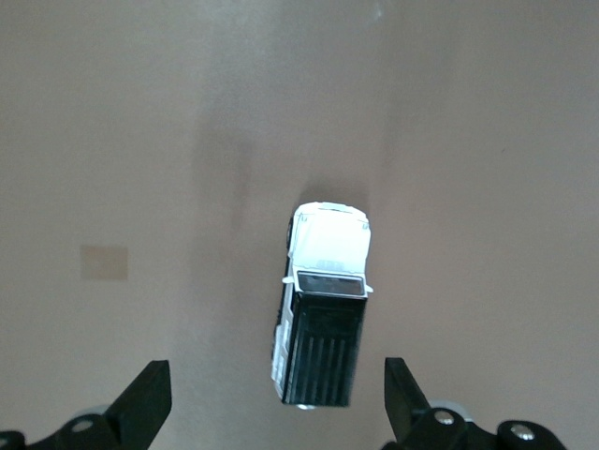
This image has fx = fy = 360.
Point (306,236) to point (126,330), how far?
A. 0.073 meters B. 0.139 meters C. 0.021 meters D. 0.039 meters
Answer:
B.
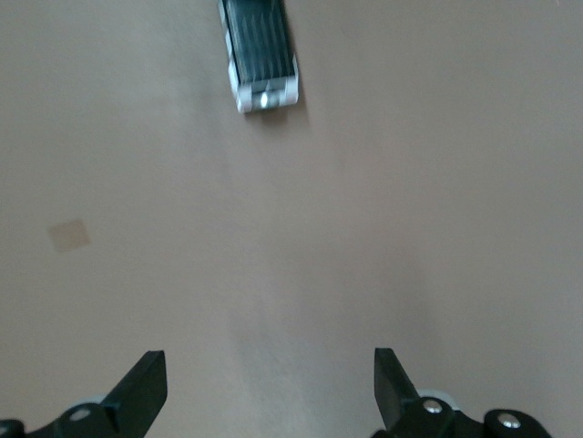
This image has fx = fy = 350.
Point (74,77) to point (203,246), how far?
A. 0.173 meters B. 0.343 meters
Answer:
A.
